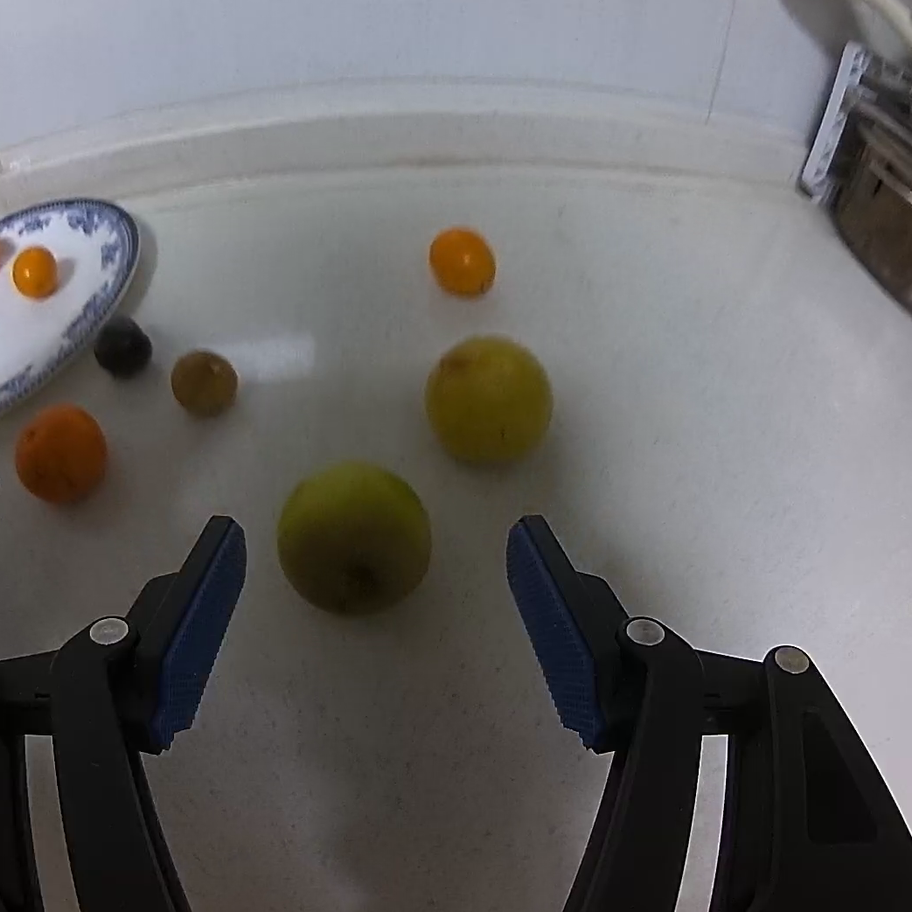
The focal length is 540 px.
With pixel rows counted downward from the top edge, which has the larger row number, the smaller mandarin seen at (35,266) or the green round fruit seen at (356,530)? the green round fruit
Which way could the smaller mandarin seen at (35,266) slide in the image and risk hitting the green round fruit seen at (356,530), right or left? right
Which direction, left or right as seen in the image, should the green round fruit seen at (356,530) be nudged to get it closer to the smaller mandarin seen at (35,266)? left
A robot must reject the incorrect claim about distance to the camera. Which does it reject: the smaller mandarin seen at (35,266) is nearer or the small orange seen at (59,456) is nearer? the smaller mandarin is nearer
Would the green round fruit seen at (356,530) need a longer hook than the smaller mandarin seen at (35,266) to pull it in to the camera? no
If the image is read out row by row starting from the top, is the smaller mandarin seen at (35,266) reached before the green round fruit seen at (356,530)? yes
